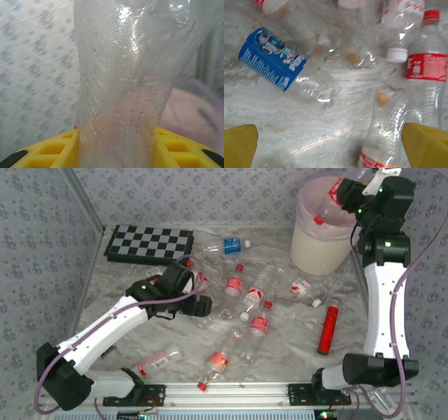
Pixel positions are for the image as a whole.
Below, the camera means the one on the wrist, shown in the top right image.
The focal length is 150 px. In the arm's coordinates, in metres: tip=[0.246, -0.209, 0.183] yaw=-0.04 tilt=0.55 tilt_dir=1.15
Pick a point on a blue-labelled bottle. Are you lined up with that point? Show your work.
Blue-labelled bottle: at (274, 64)
Where the gripper would land: (307, 102)
Offset right in the image ≈ -0.046 m
Offset up in the image ≈ 0.056 m
Image right, in the arm's axes = (cos(yaw), sin(yaw)) = (cos(-0.04), sin(-0.04)) = (0.999, -0.040)
Image up, in the arm's axes = (-sin(yaw), cos(yaw)) = (0.040, 0.999)
Move = offset right × image right + offset up × image up = -0.046 × (0.999, -0.040) + 0.056 × (0.040, 0.999) = (-0.044, 0.058) m
Target = tip + move = (0.246, -0.209) + (-0.044, 0.058) = (0.202, -0.151) m
Distance to move = √((-0.044)² + 0.058²) = 0.073 m
Lined up (within 0.02 m)? 0.073 ≥ 0.02, so no
